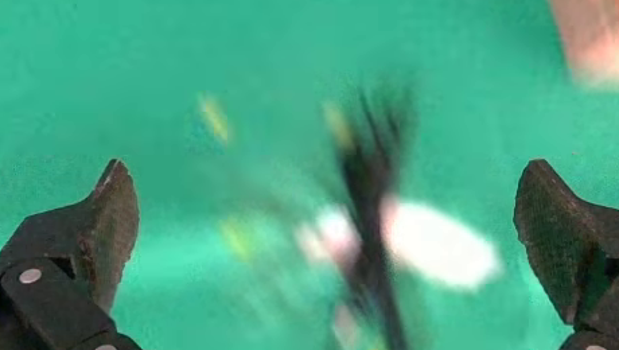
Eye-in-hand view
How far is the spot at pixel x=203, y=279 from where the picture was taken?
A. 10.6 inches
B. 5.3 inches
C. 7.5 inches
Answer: A.
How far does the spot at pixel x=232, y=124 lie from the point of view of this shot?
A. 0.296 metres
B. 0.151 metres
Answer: A.
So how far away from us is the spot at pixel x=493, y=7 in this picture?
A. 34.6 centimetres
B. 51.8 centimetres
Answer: A.
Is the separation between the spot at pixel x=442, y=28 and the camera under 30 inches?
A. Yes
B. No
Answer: A.
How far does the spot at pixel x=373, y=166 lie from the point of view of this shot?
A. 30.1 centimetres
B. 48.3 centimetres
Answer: A.
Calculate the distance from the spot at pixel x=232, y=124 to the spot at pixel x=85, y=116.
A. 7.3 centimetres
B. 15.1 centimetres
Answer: A.
